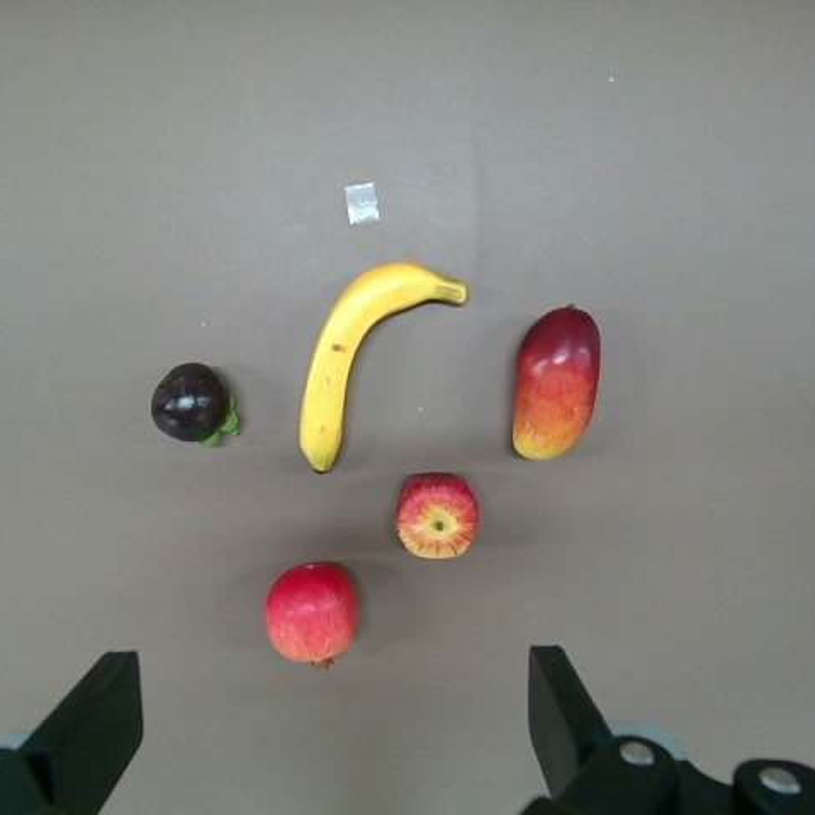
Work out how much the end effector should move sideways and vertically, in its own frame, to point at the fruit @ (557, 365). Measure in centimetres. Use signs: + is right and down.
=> 14.1, -7.0
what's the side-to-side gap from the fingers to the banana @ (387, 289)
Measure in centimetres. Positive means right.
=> 1.5
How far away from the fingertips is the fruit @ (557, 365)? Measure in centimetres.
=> 36.7
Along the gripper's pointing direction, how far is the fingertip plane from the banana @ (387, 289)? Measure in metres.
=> 0.351
